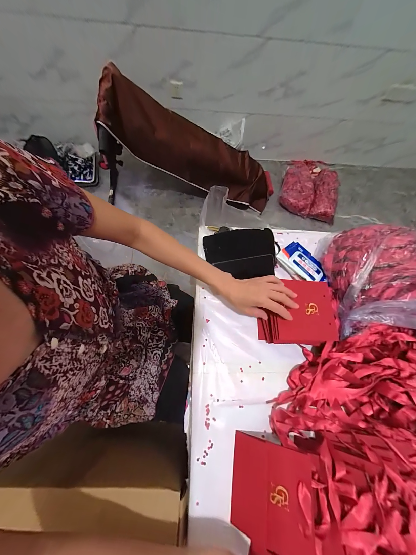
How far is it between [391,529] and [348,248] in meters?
0.502

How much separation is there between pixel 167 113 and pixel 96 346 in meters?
1.439

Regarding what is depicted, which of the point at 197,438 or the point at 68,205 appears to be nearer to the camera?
the point at 68,205

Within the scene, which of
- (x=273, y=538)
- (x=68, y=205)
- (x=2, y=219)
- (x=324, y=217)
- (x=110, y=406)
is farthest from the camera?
(x=324, y=217)

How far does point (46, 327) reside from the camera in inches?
8.20

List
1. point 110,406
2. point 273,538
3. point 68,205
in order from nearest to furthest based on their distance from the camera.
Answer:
point 68,205 < point 273,538 < point 110,406

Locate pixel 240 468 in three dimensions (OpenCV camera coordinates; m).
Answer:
(0.063, 0.369, 0.367)

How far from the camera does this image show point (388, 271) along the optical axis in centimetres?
42.3

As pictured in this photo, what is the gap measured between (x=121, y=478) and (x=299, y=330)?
471 millimetres

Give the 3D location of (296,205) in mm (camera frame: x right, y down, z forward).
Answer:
(685, -560, 1464)

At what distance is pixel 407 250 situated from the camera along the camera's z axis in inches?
16.57

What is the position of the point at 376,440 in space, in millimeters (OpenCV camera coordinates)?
(332, 321, 374)

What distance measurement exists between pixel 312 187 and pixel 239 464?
174.2 centimetres

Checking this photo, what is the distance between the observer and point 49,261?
217 millimetres

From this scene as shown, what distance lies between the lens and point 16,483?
0.353 m

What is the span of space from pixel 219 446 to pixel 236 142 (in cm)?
202.3

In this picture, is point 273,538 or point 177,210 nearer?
point 273,538

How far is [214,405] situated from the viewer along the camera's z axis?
0.413 metres

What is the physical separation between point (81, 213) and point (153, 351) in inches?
15.01

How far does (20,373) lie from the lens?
0.188 metres

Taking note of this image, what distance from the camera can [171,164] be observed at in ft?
4.175

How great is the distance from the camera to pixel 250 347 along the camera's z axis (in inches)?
17.99

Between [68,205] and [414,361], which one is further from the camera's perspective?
[414,361]
